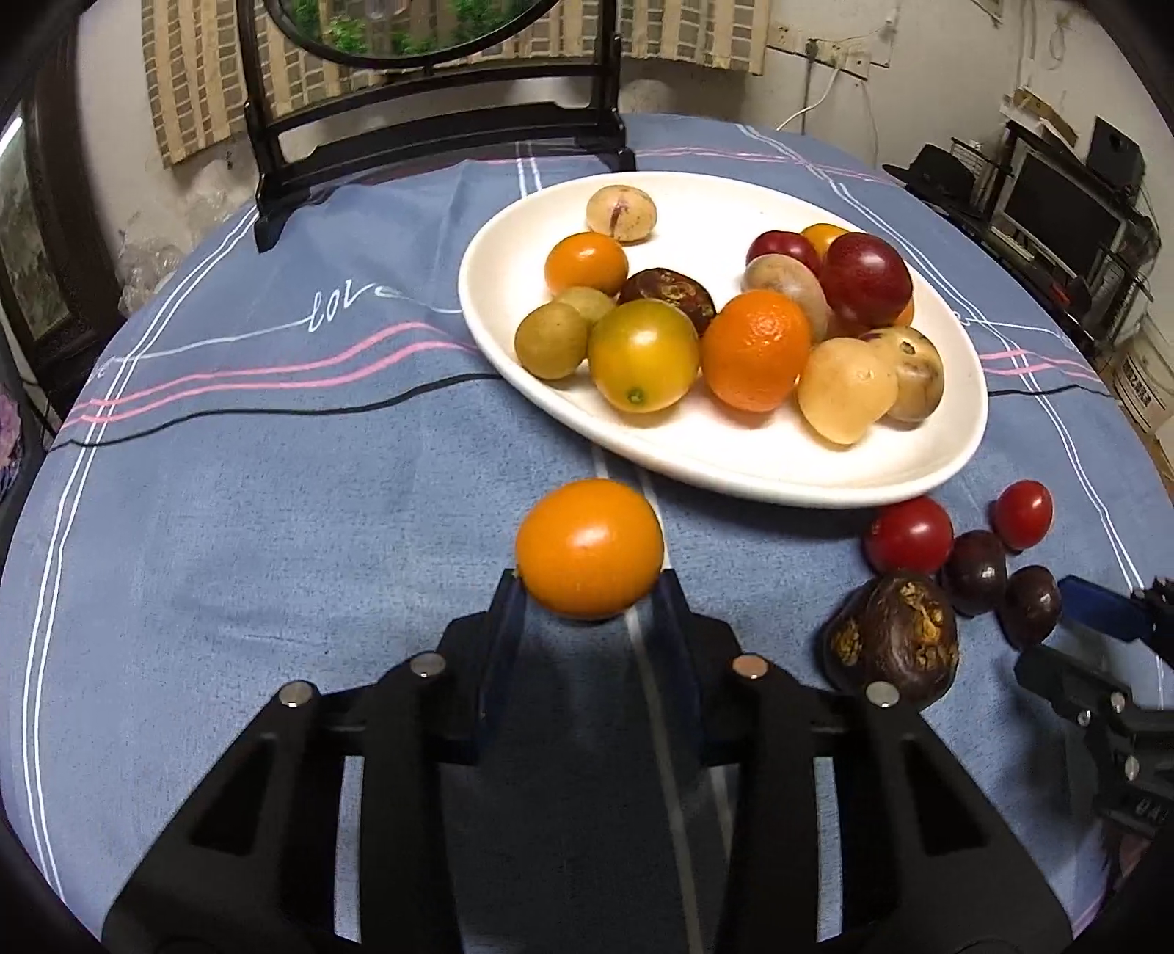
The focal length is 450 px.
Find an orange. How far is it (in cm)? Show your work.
Pixel: (588, 548)
Edges: (515, 549), (663, 549)
Apparent size = 663 − 515 = 148 px
Real size ≈ 3.7 cm
Depth = focal length × real size / apparent size = 450 × 3.7 / 148 = 11.2 cm
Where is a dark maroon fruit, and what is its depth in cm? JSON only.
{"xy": [968, 564], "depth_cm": 11.2}
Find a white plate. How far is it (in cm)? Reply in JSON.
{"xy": [706, 223], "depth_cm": 25.2}
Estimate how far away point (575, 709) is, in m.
0.107
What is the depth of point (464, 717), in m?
0.069
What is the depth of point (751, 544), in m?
0.135
